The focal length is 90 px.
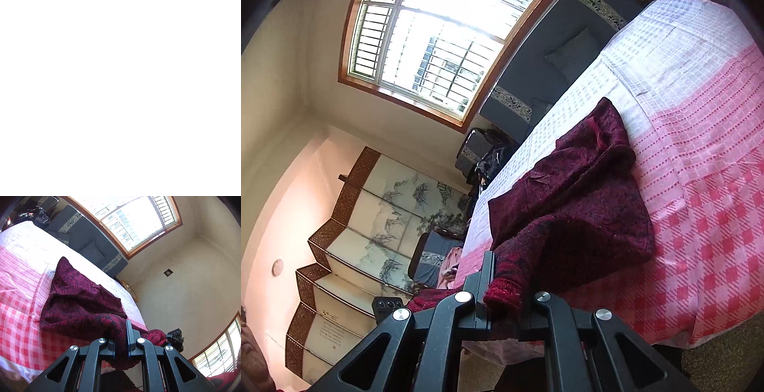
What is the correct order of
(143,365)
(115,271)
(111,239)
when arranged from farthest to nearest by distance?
(115,271) → (111,239) → (143,365)

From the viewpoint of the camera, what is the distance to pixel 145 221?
1391 millimetres

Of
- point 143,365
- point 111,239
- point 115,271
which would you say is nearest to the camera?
point 143,365

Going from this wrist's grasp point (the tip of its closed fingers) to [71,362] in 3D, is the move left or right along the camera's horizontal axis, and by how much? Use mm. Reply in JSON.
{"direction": "left", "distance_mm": 36}

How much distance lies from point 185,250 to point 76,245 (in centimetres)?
248.1

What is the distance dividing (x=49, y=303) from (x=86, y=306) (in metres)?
0.137

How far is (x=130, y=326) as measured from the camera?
0.345 feet

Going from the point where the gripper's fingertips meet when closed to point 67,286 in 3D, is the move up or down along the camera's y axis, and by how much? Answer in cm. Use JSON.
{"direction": "up", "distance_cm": 7.3}

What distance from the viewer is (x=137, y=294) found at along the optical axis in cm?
220.7

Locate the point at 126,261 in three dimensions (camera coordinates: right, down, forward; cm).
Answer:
(9.7, -67.0, 165.1)

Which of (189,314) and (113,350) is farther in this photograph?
(189,314)

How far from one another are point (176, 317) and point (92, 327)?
1865mm

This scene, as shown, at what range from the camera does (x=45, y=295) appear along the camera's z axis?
0.712 feet

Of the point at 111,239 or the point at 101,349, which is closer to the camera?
the point at 101,349

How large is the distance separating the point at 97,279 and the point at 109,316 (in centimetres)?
56.8

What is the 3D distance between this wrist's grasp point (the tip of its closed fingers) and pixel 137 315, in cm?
78.2

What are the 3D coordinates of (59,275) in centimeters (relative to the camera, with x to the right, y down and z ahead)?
(-21.1, -7.6, 26.0)

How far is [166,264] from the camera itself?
2016mm

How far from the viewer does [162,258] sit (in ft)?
6.685

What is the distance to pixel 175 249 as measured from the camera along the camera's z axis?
1905 mm

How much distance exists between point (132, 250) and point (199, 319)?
1970mm

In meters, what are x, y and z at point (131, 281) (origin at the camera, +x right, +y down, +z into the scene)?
(0.269, -0.418, 2.298)

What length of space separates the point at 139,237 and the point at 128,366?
2.151 metres

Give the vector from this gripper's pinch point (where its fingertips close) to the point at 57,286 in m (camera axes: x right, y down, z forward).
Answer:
(-0.203, -0.071, 0.114)

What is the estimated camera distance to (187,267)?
5.502 feet

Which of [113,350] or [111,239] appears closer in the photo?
[113,350]

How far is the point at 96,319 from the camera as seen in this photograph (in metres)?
0.103
